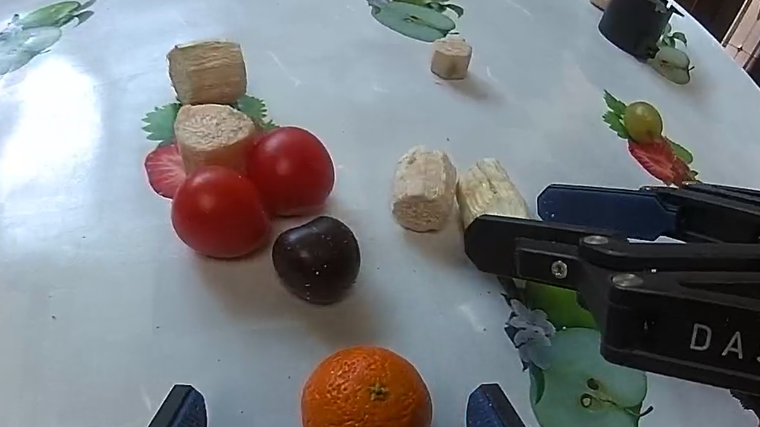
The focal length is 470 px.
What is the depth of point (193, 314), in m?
0.154
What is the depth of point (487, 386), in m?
0.112
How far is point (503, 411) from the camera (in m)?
0.100
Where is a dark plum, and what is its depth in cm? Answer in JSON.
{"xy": [315, 258], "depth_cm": 14.8}
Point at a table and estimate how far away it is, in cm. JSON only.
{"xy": [67, 242], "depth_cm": 16.3}
